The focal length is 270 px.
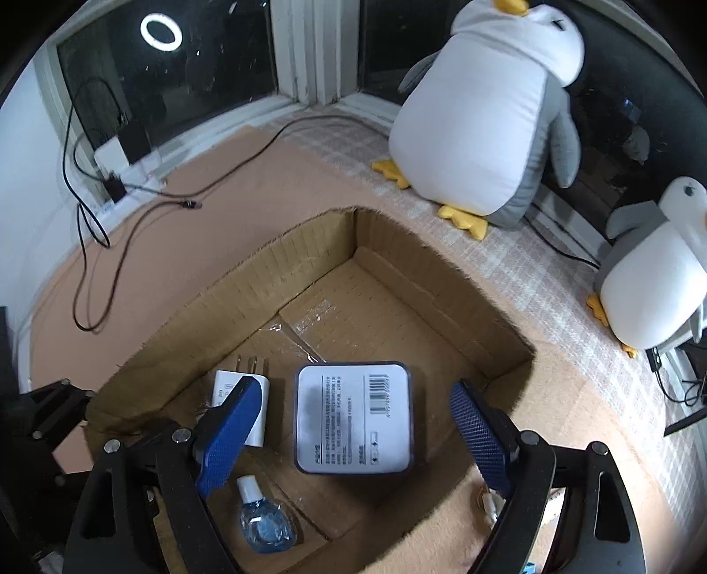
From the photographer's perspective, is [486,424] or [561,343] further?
[561,343]

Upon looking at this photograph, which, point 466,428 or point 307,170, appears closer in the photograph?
point 466,428

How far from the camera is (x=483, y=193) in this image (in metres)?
0.232

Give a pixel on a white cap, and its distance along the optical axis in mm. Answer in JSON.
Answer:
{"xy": [249, 489], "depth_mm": 134}

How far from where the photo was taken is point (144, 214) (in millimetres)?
278

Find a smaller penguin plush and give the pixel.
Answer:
(654, 274)

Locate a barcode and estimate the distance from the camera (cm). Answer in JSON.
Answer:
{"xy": [378, 394], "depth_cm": 15.4}

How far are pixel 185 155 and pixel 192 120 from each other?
7.8 cm

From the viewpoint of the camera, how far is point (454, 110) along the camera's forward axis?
191 millimetres

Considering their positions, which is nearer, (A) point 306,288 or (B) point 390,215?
(A) point 306,288

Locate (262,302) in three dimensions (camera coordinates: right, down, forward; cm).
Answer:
(-6.7, -0.3, 19.1)

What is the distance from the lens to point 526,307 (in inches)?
8.87

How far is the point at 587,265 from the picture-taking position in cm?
25.7

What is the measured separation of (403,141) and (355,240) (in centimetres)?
13.7

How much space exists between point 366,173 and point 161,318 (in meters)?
0.280

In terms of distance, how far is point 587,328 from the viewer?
0.215 m

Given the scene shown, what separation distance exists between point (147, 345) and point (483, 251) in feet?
0.978

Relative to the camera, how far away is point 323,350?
0.194 meters

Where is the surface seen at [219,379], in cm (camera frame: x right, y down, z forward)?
(-8.8, 4.7, 15.9)

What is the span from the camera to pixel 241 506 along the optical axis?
131 mm
